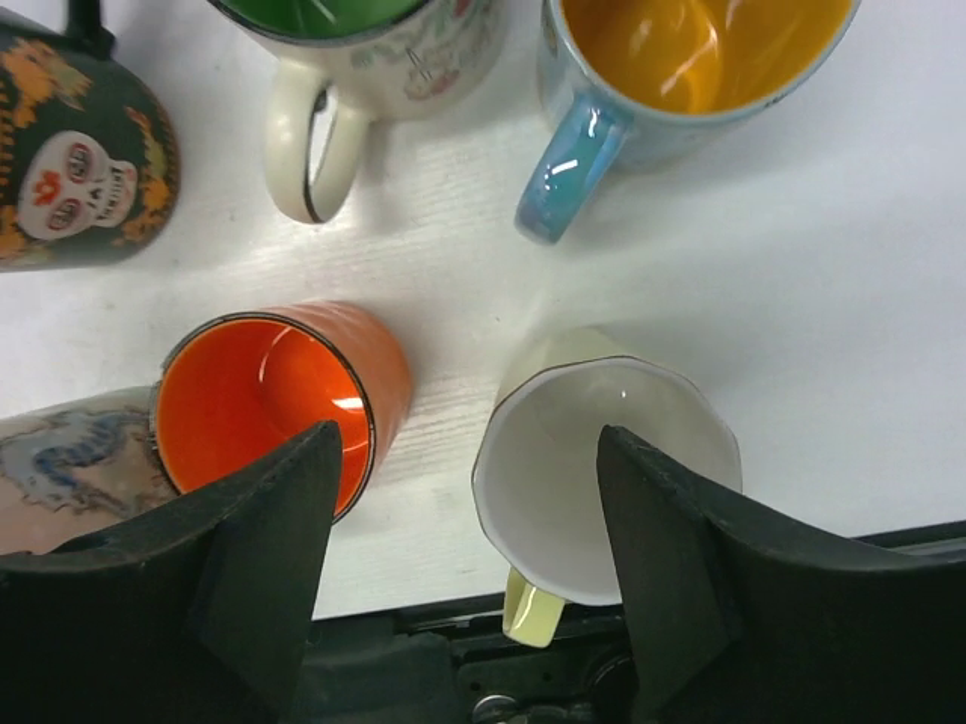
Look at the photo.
1. If the robot grabbed the cream mug at (400, 67) when it meant to grab the green mug at (88, 150), did it err to the right or left?
right
2. Moving from the cream mug at (400, 67) to the green mug at (88, 150), does the horizontal pixel coordinate increase?
no
